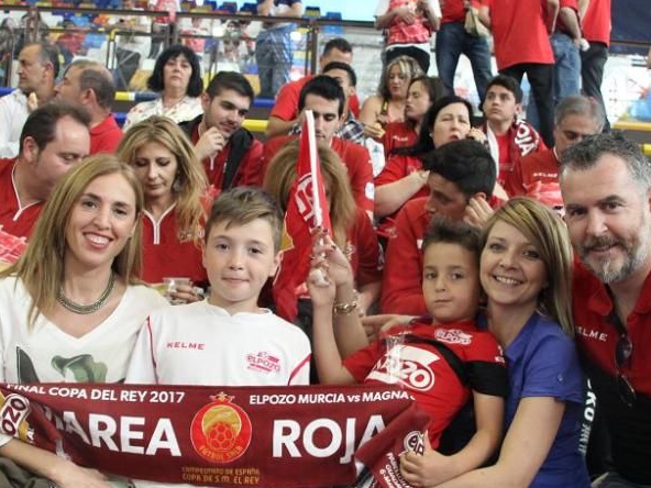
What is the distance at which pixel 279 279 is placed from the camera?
327cm

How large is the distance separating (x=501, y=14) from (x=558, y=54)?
622 millimetres

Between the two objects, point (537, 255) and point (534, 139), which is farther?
point (534, 139)

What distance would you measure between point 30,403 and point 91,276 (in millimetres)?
443

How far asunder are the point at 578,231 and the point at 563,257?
0.26m

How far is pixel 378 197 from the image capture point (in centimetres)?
447

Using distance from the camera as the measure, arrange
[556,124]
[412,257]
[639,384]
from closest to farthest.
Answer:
[639,384] < [412,257] < [556,124]

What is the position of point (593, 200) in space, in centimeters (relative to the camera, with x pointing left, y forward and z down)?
(-67, 225, -11)

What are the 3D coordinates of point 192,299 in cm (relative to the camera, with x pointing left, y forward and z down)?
(43, 292, 18)

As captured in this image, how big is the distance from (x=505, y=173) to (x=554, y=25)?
2431 millimetres

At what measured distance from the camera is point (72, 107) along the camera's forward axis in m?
3.34

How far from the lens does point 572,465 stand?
8.12ft

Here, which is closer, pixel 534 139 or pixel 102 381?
pixel 102 381

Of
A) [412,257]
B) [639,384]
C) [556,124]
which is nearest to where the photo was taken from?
[639,384]

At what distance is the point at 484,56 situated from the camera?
7514 mm

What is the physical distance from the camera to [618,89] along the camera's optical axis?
30.6 ft

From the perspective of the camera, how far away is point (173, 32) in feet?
30.3

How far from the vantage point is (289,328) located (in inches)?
103

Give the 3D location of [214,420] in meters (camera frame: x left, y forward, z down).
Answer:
(0.29, 2.36, 0.46)

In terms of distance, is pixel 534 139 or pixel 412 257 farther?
pixel 534 139

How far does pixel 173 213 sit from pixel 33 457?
1.29 m

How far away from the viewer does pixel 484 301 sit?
273 centimetres

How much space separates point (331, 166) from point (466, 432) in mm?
1425
